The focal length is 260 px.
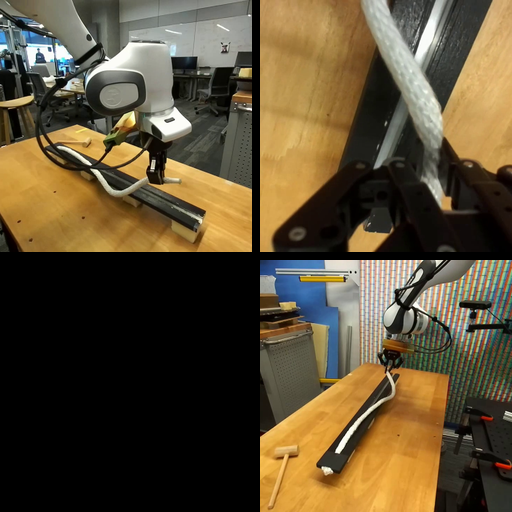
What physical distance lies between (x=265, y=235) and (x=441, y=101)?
0.257 meters

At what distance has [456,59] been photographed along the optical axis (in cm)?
19.2

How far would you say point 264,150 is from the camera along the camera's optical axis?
0.256m

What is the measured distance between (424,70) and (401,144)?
0.210ft

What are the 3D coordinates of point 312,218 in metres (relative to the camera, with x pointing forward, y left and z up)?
(0.089, 0.026, -0.032)

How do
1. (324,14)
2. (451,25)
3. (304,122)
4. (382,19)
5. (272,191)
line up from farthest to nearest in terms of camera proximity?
(272,191), (304,122), (324,14), (451,25), (382,19)

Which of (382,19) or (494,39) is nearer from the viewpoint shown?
(382,19)

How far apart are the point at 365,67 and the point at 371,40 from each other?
2.5 centimetres

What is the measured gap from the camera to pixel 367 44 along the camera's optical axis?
23.3 cm

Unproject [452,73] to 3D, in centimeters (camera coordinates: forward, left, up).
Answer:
(19.7, -5.1, 4.0)

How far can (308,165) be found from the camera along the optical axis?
0.896ft

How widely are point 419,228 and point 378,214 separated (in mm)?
47

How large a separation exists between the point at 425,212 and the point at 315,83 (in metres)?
0.185

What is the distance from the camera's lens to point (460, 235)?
8.4cm

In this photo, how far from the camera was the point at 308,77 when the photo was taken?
0.235 meters

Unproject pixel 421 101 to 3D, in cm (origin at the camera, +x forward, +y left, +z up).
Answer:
(15.0, -2.1, 1.4)

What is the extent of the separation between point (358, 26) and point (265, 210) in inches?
8.72

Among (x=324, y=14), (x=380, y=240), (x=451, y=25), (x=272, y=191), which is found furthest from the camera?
(x=272, y=191)

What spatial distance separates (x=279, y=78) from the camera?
23.0cm

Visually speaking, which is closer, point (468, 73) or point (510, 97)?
point (468, 73)

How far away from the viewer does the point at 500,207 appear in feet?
0.295

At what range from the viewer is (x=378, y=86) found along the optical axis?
7.50 inches
